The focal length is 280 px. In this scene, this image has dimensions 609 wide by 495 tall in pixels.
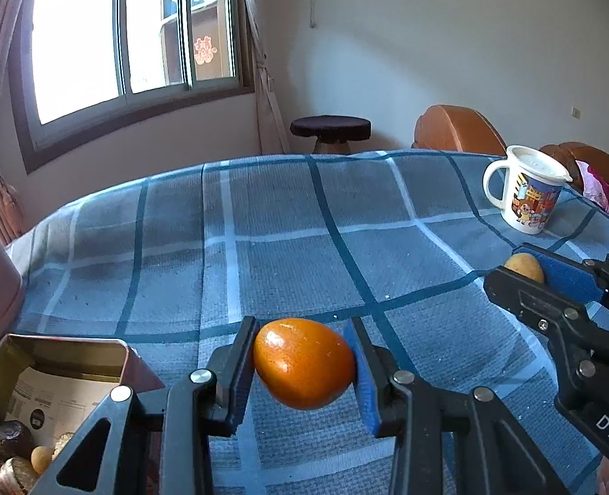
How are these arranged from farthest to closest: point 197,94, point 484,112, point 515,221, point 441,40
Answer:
point 484,112 → point 441,40 → point 197,94 → point 515,221

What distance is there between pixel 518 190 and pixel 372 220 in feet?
0.67

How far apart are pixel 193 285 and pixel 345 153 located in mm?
2003

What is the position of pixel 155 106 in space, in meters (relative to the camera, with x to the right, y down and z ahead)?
(-0.766, -0.733, 1.133)

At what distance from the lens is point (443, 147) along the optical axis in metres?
1.19

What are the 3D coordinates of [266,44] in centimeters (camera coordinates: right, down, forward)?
(-31.7, -174.8, 188.5)

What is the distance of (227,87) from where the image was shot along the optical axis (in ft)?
5.87

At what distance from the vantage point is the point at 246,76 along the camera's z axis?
1905 millimetres

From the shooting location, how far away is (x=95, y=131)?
83.5 cm

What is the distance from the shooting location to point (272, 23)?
185.6 cm

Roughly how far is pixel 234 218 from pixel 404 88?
229.6cm

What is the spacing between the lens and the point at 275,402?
0.14 m

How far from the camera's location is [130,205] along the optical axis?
275 millimetres

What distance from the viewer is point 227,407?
0.07m

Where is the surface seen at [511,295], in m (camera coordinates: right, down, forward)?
(0.090, 0.020, 0.093)

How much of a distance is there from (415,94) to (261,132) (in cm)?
137.8

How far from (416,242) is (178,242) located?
24.5cm

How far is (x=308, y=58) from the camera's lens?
6.588 feet

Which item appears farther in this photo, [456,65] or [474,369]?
[456,65]

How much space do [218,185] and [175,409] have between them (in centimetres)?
27.0

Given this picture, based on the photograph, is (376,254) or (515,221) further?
(515,221)

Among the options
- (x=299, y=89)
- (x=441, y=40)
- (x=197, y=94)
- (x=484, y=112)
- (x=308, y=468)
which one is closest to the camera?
(x=308, y=468)
